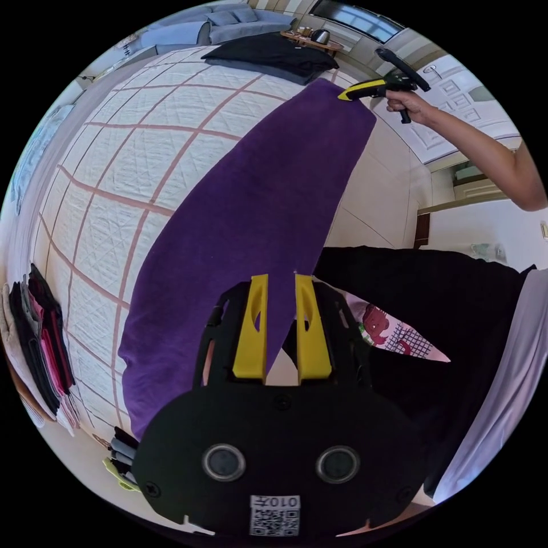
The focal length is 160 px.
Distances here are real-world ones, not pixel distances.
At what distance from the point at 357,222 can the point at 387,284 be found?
963 mm

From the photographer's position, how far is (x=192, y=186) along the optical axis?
24.9cm

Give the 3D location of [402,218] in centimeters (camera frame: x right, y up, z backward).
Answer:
(124.8, 60.4, -121.1)

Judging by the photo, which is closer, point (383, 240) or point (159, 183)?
point (159, 183)

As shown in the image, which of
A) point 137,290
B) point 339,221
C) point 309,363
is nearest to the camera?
point 309,363

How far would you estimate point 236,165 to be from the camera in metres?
0.217

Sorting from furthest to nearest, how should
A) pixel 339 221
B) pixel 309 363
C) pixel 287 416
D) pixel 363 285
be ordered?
pixel 339 221, pixel 363 285, pixel 309 363, pixel 287 416

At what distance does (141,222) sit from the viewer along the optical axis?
23.4cm

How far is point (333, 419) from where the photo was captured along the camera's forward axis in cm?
4.0

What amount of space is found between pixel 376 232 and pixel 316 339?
1406 mm

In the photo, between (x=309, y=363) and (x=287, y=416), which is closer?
(x=287, y=416)

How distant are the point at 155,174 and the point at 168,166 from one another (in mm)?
32

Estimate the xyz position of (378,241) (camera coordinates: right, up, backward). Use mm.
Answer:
(855, 321, -1150)

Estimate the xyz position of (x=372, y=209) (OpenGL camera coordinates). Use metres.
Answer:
(0.808, 0.592, -1.113)

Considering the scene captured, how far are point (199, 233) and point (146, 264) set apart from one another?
0.098 m

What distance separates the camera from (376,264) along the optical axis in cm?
35.0

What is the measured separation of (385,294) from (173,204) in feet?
1.609

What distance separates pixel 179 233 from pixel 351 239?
1.143m

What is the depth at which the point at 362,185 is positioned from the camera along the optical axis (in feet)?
3.533

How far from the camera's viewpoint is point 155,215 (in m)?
0.240

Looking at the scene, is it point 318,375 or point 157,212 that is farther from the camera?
point 157,212

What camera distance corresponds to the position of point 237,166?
0.713ft

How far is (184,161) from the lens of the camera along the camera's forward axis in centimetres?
23.9
